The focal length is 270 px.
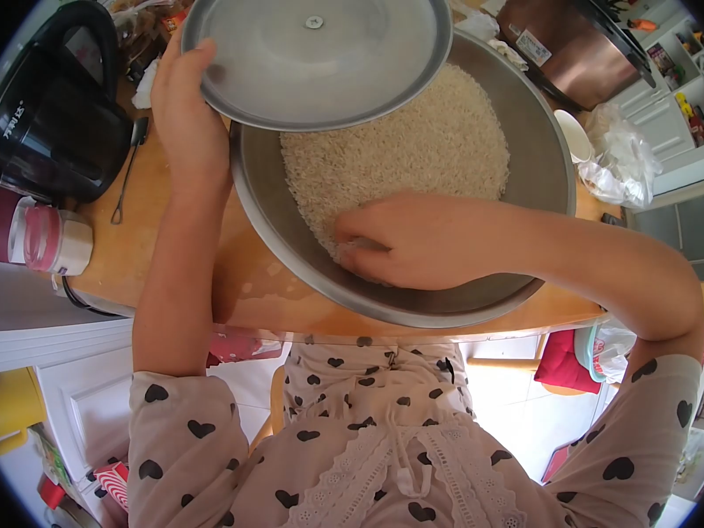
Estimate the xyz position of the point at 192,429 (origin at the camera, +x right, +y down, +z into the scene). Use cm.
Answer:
(-14.1, 14.4, 17.3)

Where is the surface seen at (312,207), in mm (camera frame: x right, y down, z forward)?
(-35, -50, 234)

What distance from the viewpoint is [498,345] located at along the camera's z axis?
1046mm

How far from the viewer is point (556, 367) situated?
22.70 inches

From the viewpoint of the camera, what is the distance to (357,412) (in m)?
0.299

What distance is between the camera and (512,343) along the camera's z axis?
1038 mm

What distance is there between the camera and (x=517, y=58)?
0.892 feet

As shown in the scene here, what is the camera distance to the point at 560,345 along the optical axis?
0.590 meters

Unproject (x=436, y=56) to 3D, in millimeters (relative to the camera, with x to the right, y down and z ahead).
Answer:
(52, -130, 126)

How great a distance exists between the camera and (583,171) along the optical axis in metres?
0.280

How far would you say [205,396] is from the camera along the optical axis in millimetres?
205

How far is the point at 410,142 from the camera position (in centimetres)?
24.0
